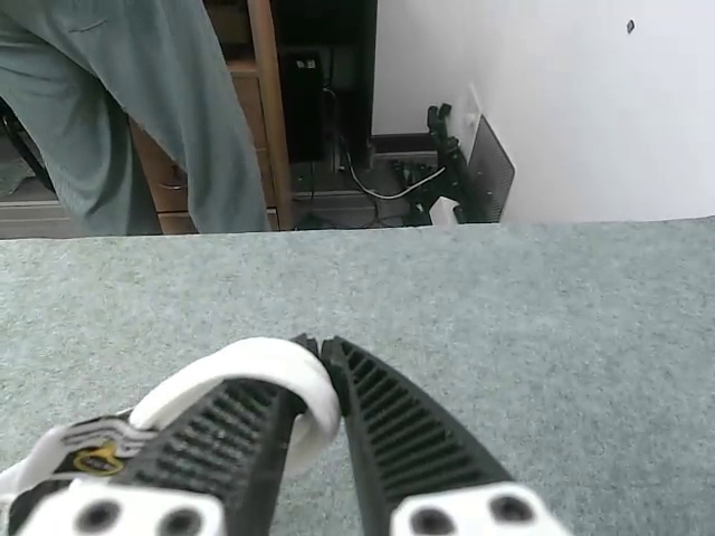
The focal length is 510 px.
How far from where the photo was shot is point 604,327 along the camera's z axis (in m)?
0.472

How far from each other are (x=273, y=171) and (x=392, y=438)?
4.062 ft

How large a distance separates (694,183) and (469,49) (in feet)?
2.895

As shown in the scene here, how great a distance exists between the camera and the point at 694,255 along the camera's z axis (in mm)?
529

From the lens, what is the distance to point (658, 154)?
676 mm

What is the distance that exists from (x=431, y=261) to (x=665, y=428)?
247 mm

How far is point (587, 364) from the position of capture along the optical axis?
0.446 meters

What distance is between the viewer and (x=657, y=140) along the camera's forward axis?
0.676 m

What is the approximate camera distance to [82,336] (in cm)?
47.8

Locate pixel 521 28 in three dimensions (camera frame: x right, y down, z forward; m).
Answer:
(0.353, -0.482, 1.049)

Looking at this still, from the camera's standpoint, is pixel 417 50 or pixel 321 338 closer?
pixel 321 338

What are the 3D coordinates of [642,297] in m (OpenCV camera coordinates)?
(0.284, 0.035, 0.493)

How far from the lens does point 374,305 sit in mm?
494

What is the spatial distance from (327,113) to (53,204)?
91.0cm

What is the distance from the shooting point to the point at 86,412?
427 mm

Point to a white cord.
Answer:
(251,360)

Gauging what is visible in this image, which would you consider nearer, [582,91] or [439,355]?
[439,355]

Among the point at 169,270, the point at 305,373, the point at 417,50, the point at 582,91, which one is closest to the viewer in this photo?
the point at 305,373
